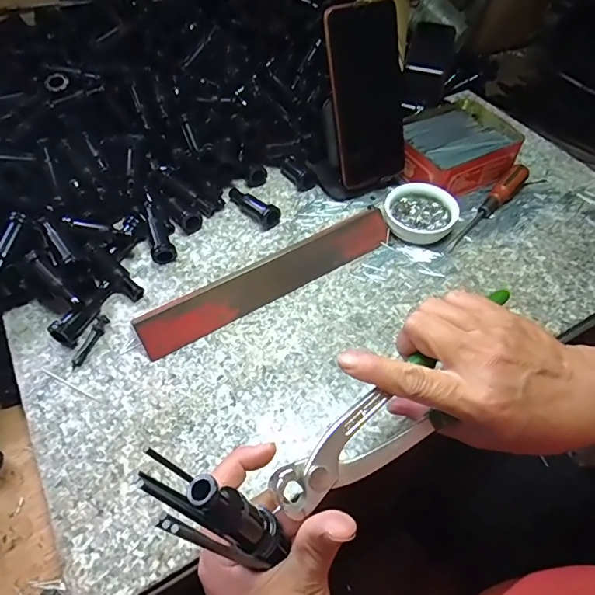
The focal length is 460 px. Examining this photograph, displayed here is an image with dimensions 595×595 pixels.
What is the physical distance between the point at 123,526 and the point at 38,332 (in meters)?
0.193

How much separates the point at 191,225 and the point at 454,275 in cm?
27.0

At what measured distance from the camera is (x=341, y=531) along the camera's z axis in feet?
0.674

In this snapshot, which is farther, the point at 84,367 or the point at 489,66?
the point at 489,66

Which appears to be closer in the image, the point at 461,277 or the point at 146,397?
the point at 146,397

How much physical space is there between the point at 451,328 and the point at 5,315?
0.388 meters

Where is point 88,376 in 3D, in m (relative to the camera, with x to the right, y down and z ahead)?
(-0.174, 0.066, 0.381)

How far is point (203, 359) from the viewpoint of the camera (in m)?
0.391

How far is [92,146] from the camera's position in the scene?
0.484 m

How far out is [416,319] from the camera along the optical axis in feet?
0.896

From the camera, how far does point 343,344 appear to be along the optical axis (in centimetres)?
40.0

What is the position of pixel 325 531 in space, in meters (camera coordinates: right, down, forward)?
(0.012, 0.106, 0.206)

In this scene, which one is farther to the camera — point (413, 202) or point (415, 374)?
point (413, 202)

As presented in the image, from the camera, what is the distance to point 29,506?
344mm

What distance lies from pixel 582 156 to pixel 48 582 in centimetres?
73.3

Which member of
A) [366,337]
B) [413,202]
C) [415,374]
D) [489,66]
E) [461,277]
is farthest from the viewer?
[489,66]

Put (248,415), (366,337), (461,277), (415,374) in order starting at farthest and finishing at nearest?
(461,277) → (366,337) → (248,415) → (415,374)

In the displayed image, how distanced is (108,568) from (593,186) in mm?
603

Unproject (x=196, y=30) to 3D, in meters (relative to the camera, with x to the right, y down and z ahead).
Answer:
(-0.119, -0.312, 0.535)

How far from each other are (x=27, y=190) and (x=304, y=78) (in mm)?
339

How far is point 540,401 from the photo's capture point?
255 millimetres

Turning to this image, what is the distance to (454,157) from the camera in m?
0.513

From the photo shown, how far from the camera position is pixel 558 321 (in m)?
0.414
